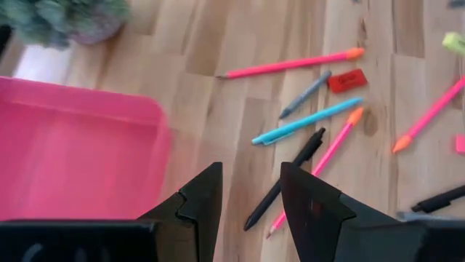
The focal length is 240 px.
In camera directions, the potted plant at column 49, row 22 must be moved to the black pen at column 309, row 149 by 26.2 centimetres right, 12.4 centimetres down and 5.1 centimetres forward.
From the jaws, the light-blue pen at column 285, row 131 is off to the right as seen in the photo.
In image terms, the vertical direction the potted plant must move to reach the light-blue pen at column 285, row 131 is down.
